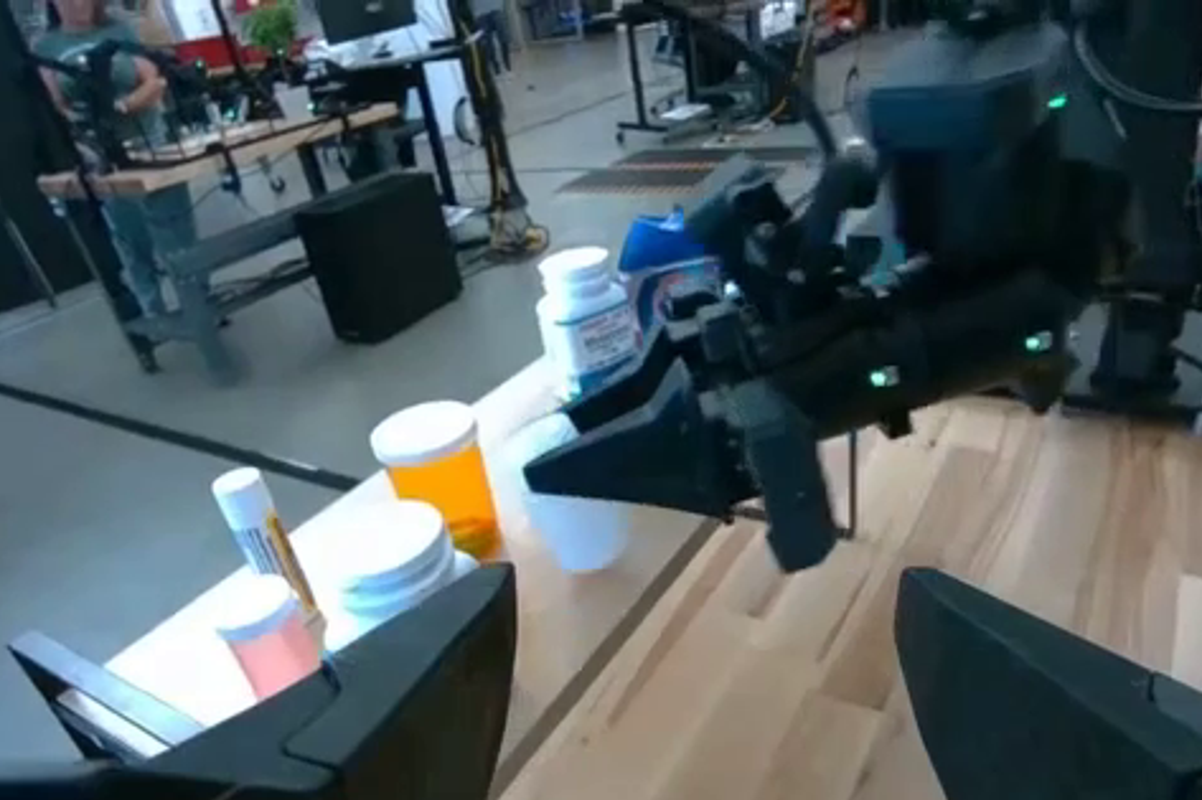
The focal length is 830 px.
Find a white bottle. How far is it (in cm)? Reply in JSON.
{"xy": [583, 308], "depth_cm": 46.8}
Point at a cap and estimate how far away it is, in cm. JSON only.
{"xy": [430, 430], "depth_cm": 34.7}
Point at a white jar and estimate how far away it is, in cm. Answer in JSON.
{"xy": [402, 560], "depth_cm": 24.1}
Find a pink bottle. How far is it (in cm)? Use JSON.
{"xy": [268, 636], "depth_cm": 26.8}
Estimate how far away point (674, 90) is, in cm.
592.9
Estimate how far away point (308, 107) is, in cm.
366.2
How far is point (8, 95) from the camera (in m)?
3.991
